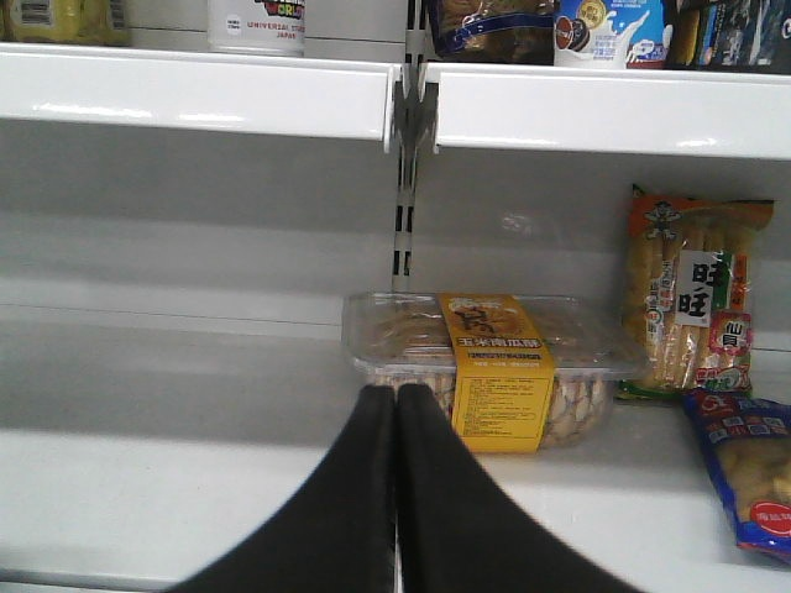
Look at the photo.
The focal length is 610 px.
- How far are the gripper fingertips from the yellow label? Tell me briefly.
- Estimated at 33.6 cm.
